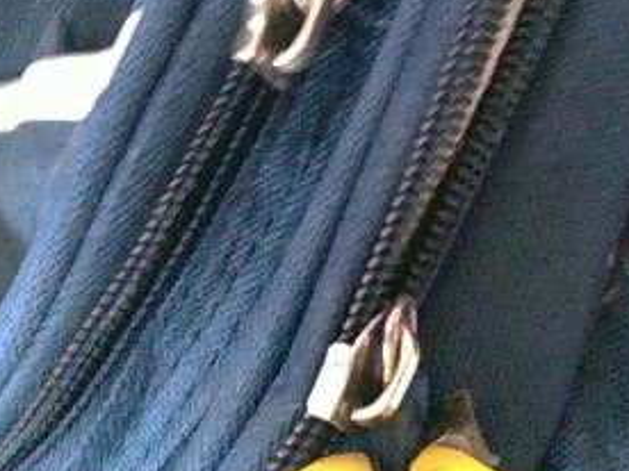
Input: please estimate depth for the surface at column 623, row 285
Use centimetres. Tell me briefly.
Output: Somewhere near 11.1 centimeters.
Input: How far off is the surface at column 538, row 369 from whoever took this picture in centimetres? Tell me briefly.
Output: Looks like 10.7 centimeters.
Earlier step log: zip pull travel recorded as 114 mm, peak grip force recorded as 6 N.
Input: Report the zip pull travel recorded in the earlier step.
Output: The recorded zip pull travel was 114 mm.
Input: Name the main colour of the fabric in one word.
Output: Blue
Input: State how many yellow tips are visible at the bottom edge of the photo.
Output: Two yellow tips
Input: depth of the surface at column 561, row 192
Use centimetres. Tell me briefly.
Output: The camera is 10.1 centimeters from the surface at column 561, row 192.
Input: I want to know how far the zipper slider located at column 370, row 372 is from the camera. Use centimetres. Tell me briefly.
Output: Depth: 9.3 centimeters.
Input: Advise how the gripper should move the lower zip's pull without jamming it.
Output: Grip the pull firmly and draw it smoothly along the line of the teeth, keeping loose fabric clear.
